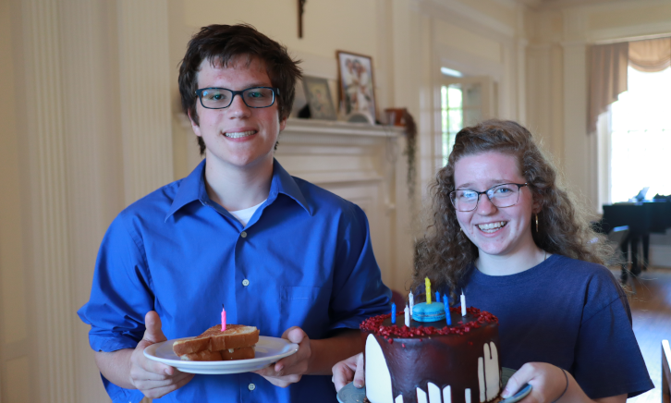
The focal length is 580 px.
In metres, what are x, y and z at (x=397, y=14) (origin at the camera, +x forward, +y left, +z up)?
(4.95, -0.53, 1.59)

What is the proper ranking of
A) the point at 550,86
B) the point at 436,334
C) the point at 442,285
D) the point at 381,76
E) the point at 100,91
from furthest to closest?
the point at 550,86, the point at 381,76, the point at 100,91, the point at 442,285, the point at 436,334

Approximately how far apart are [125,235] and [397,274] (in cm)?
392

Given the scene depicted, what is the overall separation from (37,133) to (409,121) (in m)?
3.13

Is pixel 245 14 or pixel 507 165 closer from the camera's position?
pixel 507 165

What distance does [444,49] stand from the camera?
19.9 feet

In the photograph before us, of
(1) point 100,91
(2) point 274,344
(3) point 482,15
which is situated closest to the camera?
(2) point 274,344

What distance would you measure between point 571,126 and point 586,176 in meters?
0.72

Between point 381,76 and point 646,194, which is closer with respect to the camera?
point 381,76

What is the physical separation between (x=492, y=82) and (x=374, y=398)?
6.22 m

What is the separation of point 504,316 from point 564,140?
7.38 metres

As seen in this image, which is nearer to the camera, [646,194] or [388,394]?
[388,394]

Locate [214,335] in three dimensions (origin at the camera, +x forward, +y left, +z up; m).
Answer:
(1.11, 0.23, -0.26)

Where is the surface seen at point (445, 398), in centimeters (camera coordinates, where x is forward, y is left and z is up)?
(100, -19, -34)

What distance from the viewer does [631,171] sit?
7.80 metres

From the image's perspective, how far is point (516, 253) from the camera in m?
1.39

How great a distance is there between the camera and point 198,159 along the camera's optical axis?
127 inches

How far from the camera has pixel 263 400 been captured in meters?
1.28

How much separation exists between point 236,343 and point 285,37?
3027mm

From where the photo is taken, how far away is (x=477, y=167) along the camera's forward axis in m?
1.37

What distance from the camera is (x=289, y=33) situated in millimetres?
3864

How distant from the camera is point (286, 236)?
1352 mm

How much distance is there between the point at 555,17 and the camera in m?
8.08
